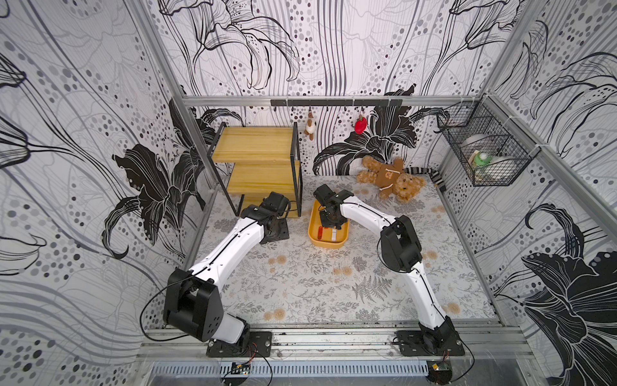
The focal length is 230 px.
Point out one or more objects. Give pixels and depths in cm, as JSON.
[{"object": "small hanging plush toy", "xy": [309, 129], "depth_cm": 96.0}, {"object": "brown teddy bear", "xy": [390, 178], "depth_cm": 111.7}, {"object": "striped plush tail", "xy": [436, 177], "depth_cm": 122.7}, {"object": "red hanging strawberry toy", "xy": [360, 125], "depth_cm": 96.1}]
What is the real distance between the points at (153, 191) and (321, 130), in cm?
70.3
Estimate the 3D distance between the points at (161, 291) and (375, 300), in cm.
68.3
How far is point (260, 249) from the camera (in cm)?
97.8
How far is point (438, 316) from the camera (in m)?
0.639
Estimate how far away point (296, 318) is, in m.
0.809
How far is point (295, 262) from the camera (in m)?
0.938
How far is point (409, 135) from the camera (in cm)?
109.9
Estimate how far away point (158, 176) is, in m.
0.826
